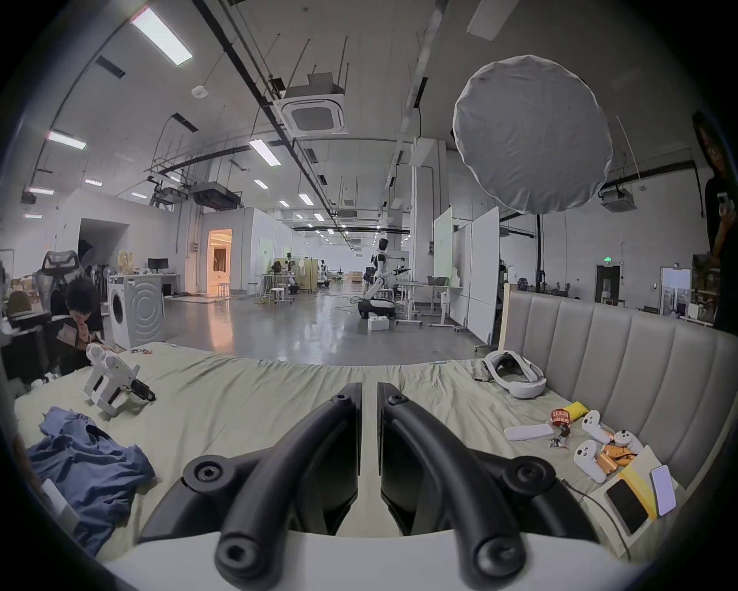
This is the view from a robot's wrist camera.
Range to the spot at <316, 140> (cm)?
521.8cm
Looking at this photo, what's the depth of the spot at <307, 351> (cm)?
240.7cm
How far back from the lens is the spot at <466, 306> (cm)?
336.8cm
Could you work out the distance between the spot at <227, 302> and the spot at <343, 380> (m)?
5.641m
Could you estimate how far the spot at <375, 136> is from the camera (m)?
4.967m
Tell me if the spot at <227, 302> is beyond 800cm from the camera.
No
